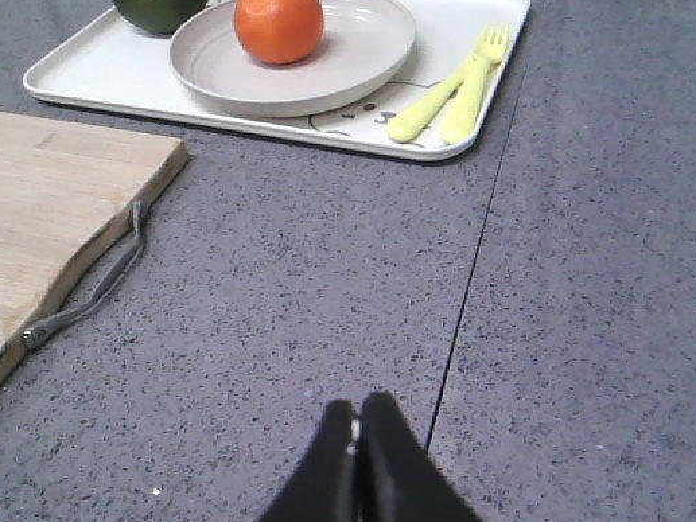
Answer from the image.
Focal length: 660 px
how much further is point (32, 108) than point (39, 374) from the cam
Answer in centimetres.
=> In this image, point (32, 108) is behind point (39, 374) by roughly 19.1cm.
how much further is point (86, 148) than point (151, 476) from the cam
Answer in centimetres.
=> In this image, point (86, 148) is behind point (151, 476) by roughly 16.3cm.
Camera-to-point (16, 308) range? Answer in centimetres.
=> Along the camera's viewing axis, point (16, 308) is 35.7cm out.
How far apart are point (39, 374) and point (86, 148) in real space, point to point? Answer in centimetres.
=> The direct distance between point (39, 374) and point (86, 148) works out to 18.2cm.
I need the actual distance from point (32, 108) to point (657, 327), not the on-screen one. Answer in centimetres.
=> The Euclidean distance from point (32, 108) to point (657, 327) measures 47.9cm.
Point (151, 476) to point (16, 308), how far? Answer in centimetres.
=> Going straight from point (151, 476) to point (16, 308) covers 12.7cm.
